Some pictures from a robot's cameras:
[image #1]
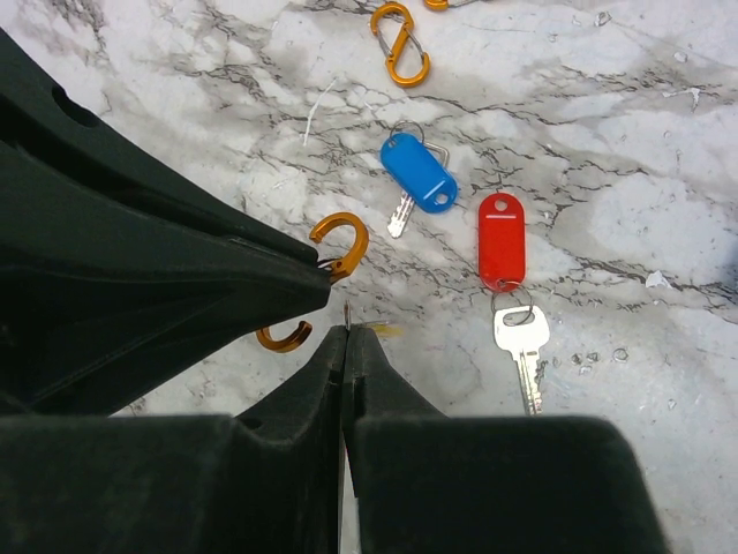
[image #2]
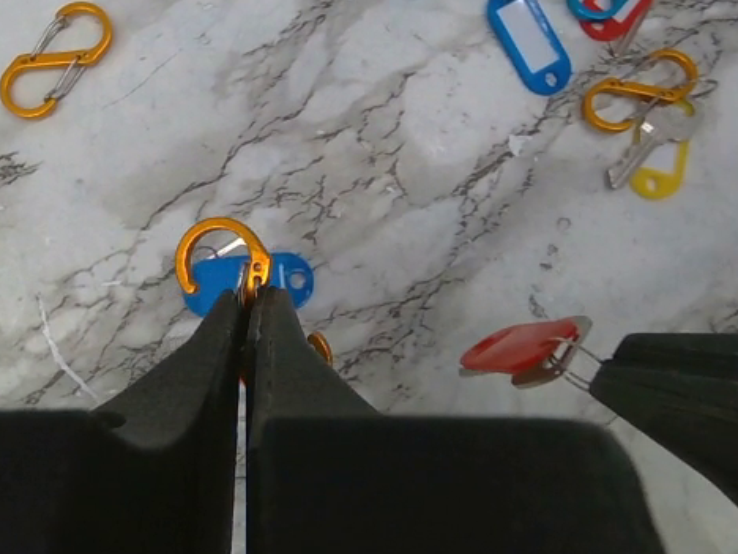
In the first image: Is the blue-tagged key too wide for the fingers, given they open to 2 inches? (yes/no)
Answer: No
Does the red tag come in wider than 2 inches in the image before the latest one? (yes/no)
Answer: No
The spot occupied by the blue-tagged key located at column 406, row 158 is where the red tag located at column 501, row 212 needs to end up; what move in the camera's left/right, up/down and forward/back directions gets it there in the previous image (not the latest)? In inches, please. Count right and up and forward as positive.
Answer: (-1.8, 1.2, 0.5)
